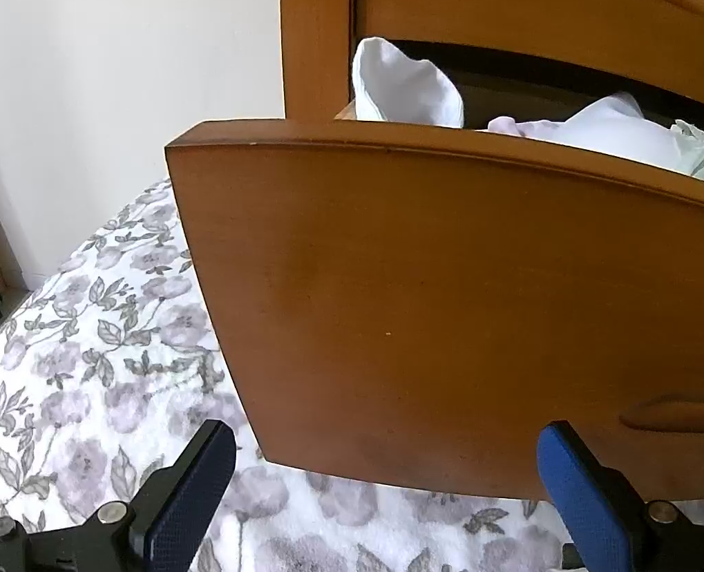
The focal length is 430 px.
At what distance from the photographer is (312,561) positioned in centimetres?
24.2

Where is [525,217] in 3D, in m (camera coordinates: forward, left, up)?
(0.084, -0.037, 0.015)

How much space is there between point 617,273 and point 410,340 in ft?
0.188

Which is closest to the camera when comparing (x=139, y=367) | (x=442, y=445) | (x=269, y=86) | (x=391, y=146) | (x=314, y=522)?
(x=391, y=146)

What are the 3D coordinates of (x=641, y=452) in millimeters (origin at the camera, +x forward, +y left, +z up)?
(125, -110, -63)

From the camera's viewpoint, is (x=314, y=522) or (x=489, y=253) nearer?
(x=489, y=253)

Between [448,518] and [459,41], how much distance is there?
322 mm

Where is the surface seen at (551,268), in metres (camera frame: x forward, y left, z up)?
(0.090, -0.046, 0.004)

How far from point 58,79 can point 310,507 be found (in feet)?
3.330

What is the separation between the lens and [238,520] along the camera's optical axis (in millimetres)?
265

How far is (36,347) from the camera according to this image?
1.325ft

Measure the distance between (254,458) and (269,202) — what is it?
267 millimetres

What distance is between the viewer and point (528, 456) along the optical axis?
138 mm

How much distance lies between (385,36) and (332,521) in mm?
328

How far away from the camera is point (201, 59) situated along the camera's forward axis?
652mm

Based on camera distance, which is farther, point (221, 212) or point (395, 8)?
point (395, 8)

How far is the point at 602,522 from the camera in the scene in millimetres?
64

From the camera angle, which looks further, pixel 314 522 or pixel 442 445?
pixel 314 522

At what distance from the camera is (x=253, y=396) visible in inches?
5.85

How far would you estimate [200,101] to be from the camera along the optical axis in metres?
0.704

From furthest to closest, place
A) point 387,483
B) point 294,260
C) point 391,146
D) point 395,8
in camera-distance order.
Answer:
point 395,8, point 387,483, point 294,260, point 391,146

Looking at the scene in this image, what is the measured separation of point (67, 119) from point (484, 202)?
1061 mm

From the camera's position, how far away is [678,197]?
0.230ft
